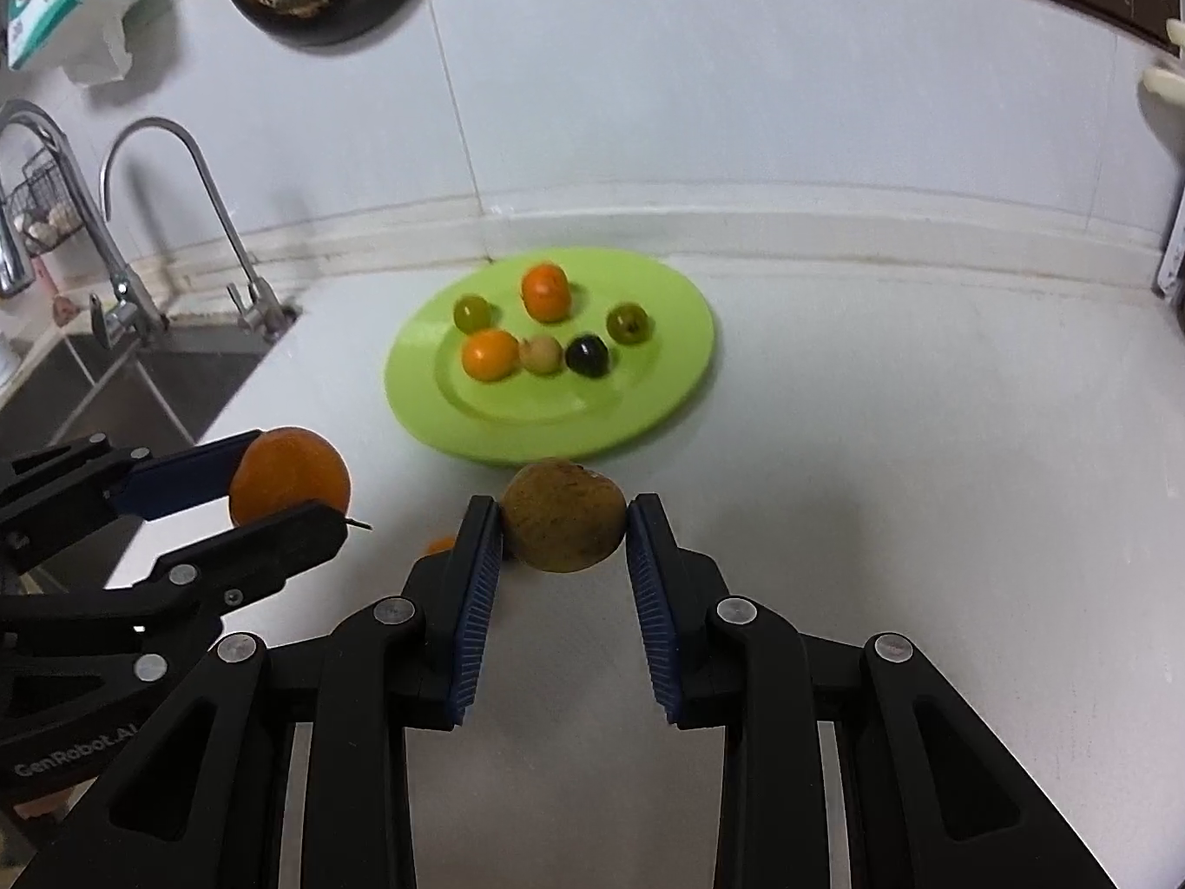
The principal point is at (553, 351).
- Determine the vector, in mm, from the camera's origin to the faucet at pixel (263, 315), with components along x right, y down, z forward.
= (-295, -49, 468)
